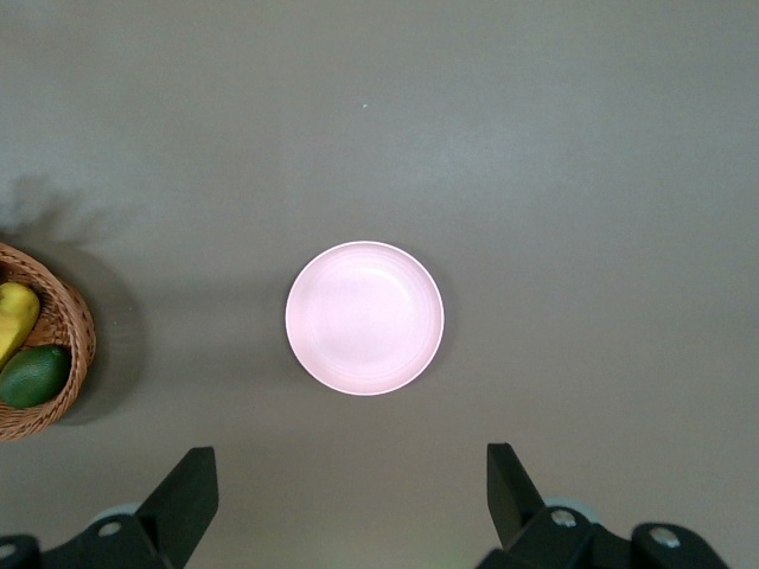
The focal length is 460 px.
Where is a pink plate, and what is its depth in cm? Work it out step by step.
Pixel: (364, 318)
Edges: (285, 318), (444, 318)
Size in pixels = 444 - 285 = 159 px
Physical size ~ 19.8 cm
Distance = focal length * physical size / size in pixels = 460 * 19.8 / 159 = 57.3 cm
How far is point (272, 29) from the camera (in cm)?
54.1
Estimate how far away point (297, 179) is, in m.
0.567
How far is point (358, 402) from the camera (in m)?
0.610
